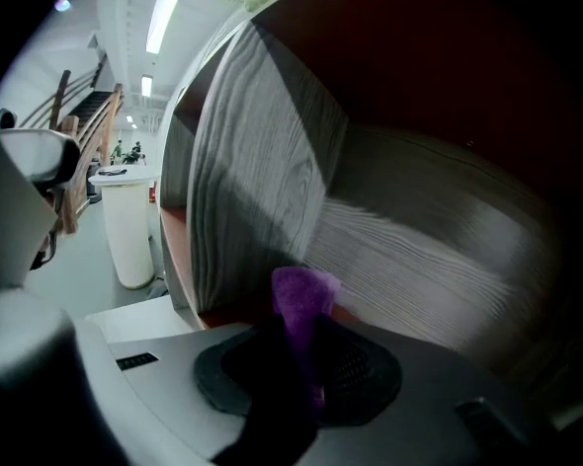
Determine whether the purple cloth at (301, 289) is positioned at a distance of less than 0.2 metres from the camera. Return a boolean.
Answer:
True
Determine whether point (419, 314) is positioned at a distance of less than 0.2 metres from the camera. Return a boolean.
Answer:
True
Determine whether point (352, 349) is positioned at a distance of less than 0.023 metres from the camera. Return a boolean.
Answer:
False
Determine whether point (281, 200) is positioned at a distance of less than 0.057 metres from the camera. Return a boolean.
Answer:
False
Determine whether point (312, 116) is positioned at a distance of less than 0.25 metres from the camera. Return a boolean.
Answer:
True
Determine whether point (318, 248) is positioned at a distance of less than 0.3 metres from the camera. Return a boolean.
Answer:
True
